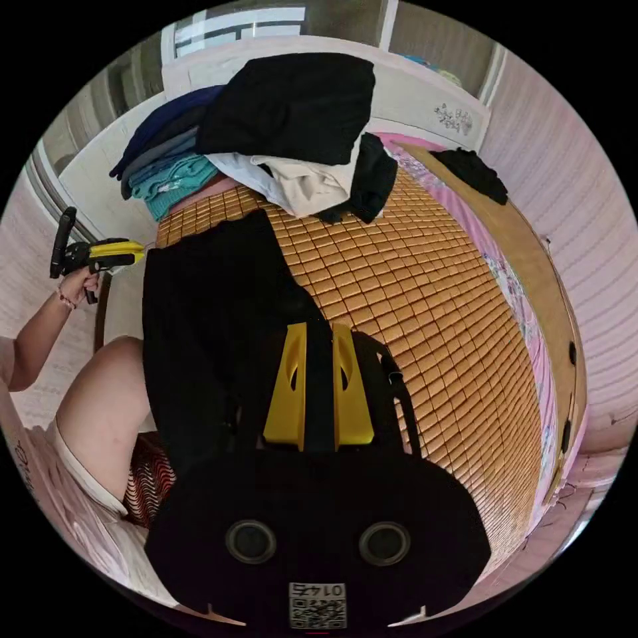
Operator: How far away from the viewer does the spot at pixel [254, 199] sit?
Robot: around 410 mm
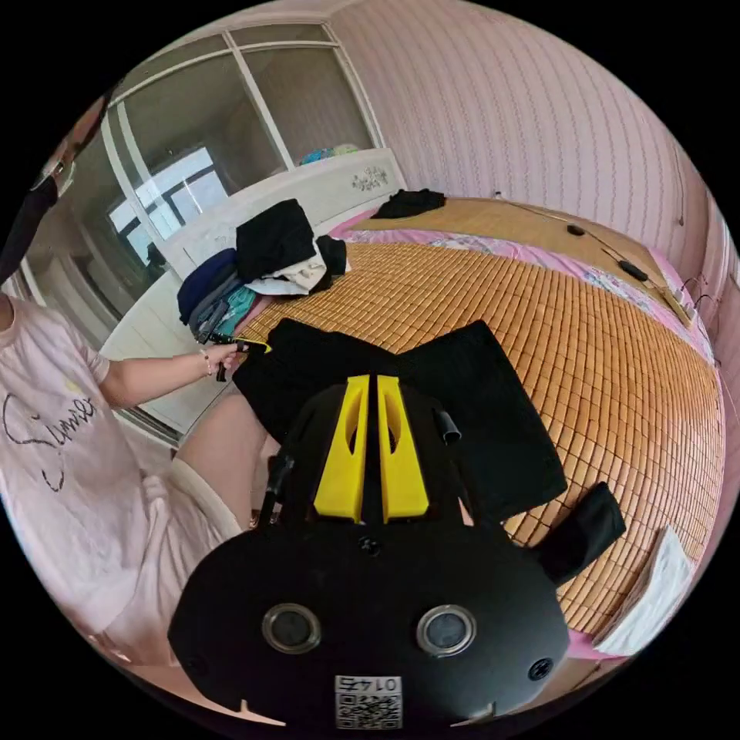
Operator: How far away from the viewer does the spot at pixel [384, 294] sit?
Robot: around 657 mm
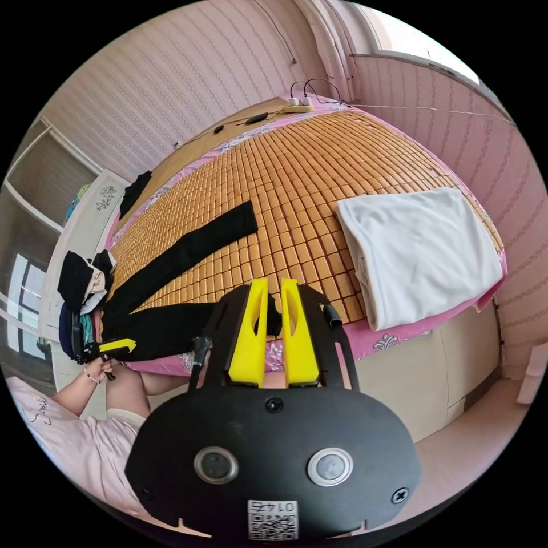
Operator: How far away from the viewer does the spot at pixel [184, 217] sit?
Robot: around 528 mm
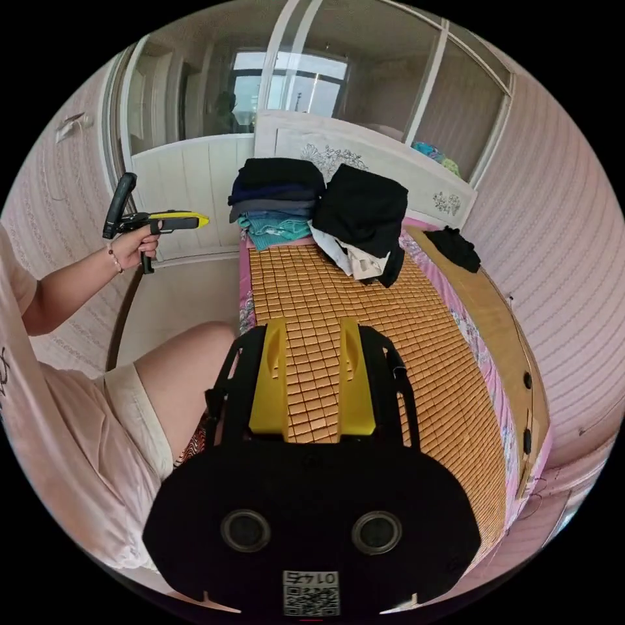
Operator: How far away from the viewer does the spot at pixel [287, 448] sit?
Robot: around 47 mm
